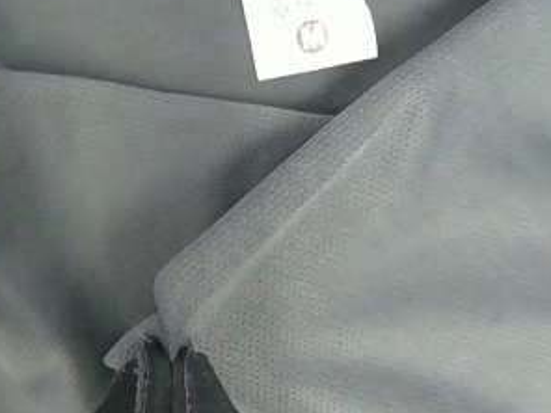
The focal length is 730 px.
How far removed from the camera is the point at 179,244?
6.41 inches

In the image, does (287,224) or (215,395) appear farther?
(287,224)

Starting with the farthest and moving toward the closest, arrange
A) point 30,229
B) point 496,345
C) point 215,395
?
1. point 496,345
2. point 30,229
3. point 215,395

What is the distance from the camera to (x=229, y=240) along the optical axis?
0.511 ft

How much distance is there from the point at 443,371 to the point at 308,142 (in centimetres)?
6.3

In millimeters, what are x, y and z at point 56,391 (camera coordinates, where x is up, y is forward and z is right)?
(-42, 160, -50)

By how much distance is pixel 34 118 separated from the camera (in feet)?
0.496

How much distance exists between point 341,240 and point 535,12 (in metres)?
0.061

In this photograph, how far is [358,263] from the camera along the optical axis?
16.5cm

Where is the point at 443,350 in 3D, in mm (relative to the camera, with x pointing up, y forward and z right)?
(-34, 173, 39)

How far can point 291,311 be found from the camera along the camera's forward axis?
0.539 ft

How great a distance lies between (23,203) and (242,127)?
0.165 ft

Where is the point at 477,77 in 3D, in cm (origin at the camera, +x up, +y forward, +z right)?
(2.7, 16.1, 4.2)

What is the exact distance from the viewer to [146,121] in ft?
0.512

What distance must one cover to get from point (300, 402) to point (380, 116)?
6.7cm

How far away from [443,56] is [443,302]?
0.054 m

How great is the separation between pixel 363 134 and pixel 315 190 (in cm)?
1.5

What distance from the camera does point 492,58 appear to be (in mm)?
161

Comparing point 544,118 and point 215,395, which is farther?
point 544,118

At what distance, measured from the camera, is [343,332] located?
0.167 metres

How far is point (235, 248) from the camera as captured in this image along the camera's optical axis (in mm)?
156

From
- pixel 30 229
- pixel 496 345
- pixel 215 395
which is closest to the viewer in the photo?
pixel 215 395
